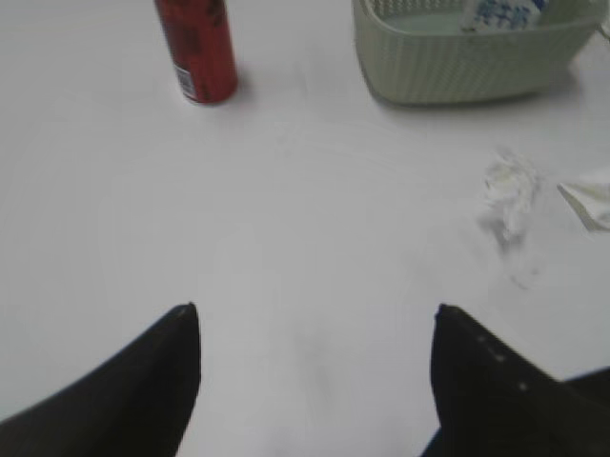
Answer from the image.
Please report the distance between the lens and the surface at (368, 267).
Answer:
37.6 cm
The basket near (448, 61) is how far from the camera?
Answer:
40.4 cm
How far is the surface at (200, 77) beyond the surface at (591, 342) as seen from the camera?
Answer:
8.9 cm
